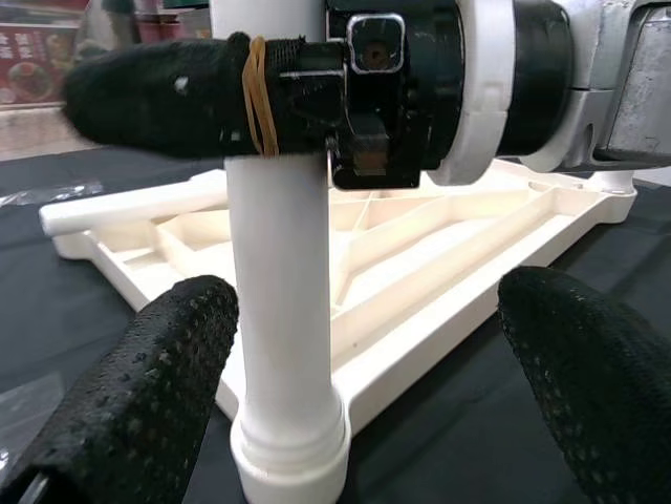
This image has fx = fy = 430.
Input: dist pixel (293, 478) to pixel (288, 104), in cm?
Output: 14.5 cm.
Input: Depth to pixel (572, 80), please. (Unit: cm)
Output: 11.3 cm.
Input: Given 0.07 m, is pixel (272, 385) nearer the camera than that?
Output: No.
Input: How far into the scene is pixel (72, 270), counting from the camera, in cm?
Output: 38.0 cm.
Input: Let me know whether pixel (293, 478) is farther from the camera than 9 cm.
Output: Yes.
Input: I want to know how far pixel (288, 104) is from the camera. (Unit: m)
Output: 0.099 m.
